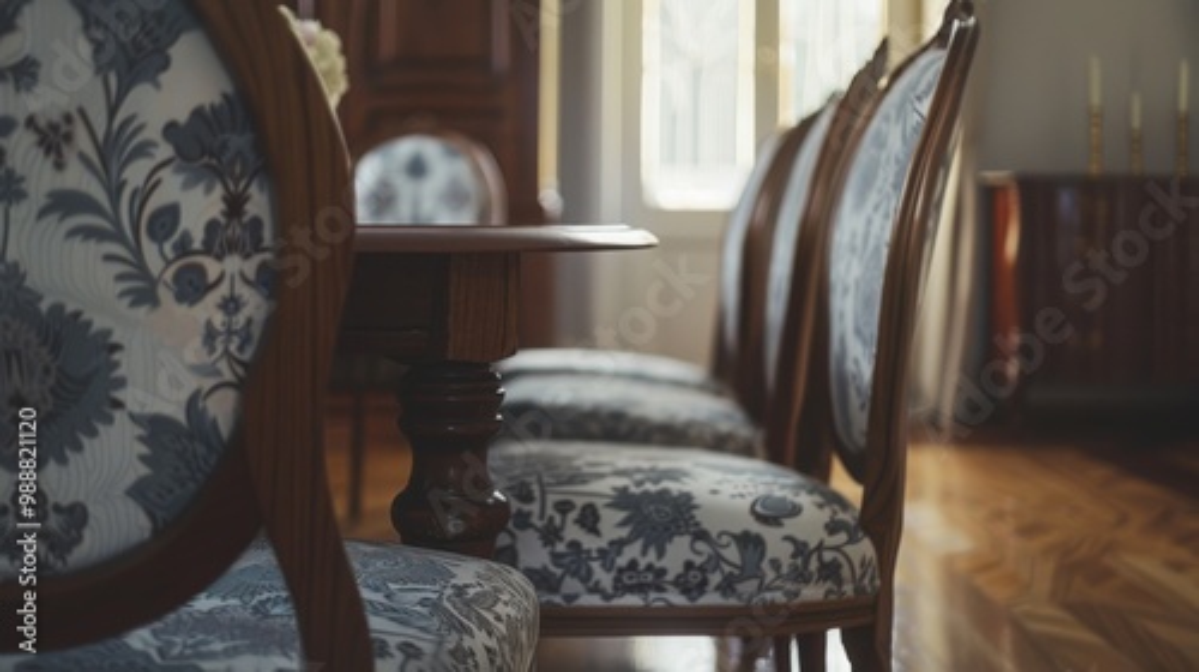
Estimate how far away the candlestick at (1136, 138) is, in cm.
448.4
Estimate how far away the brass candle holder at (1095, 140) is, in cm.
450.8
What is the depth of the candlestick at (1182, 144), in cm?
448.0
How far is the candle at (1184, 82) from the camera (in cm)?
441.0
